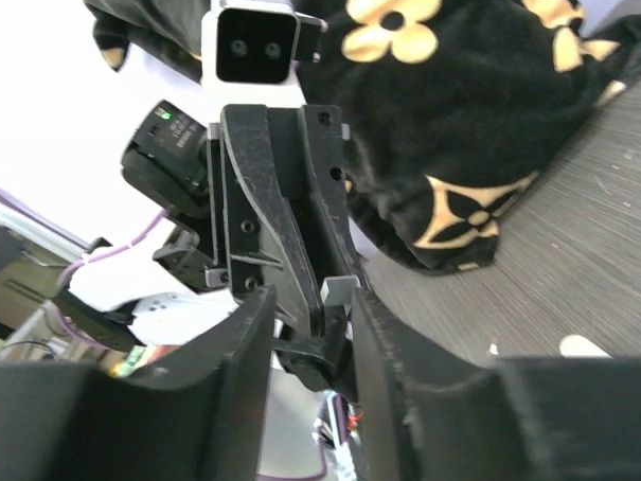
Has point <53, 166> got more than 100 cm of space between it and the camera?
nope

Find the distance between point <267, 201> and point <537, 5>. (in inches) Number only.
19.7

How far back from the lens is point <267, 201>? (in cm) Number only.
18.7

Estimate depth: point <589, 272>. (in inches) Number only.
15.1

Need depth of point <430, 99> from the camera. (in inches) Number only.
17.9

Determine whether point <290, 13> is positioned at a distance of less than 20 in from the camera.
yep

